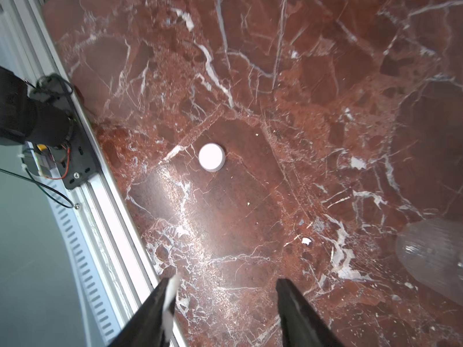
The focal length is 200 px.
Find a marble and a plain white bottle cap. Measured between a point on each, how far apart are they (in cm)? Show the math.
Marble: at (349, 100), depth ~ 27.3 cm
Plain white bottle cap: at (212, 153), depth ~ 29.6 cm
Gap in the image plane ~ 20.5 cm
Depth gap = 29.6 - 27.3 = 2.3 cm
Total distance = sqrt(gap in the image plane**2 + depth gap**2) = sqrt(20.5**2 + 2.3**2) = 20.6 cm
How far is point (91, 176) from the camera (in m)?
0.338
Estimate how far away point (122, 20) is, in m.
0.350
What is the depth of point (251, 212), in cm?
29.0
